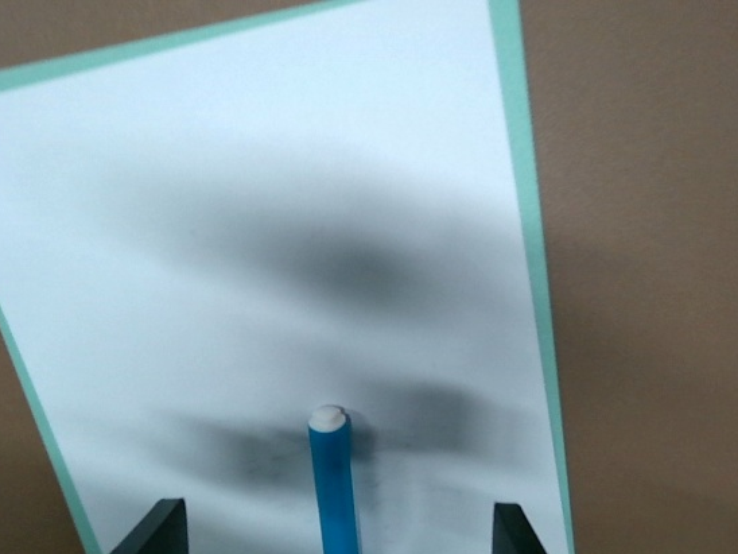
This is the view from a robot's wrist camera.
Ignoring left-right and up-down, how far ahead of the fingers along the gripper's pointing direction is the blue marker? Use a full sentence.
The approach-axis offset between the TCP and the blue marker is 51 millimeters.
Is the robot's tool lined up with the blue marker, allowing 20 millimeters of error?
nope
